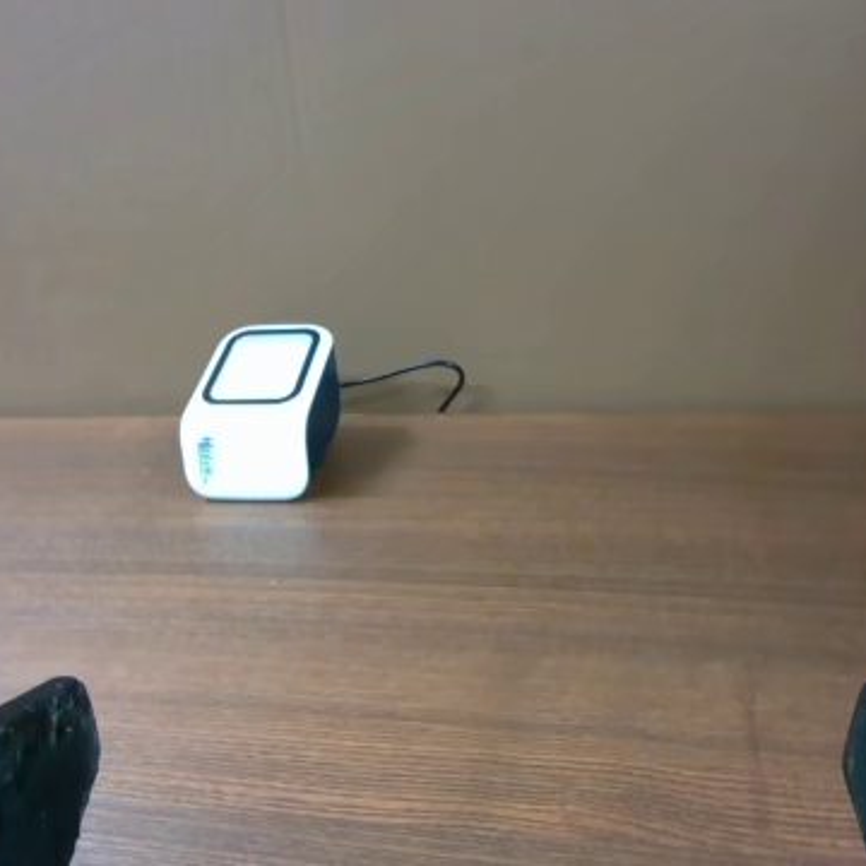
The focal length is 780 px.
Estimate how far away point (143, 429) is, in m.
0.657
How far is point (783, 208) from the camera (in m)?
0.551
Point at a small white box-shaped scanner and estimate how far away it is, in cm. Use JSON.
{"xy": [263, 412], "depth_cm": 51.5}
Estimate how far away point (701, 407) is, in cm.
62.0
